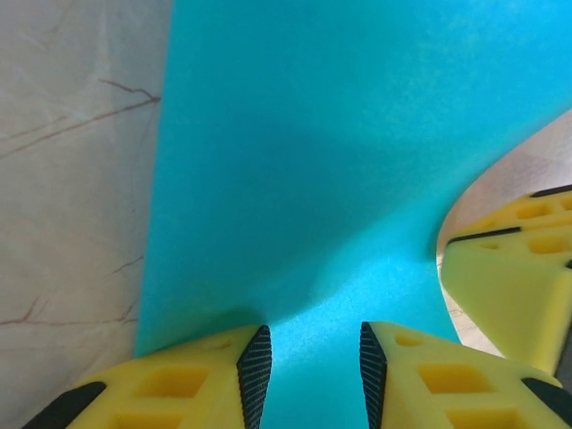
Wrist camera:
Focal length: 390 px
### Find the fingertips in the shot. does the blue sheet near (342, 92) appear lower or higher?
Higher.

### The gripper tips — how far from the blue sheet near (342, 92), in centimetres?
5.9 centimetres.

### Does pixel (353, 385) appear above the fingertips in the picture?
No.

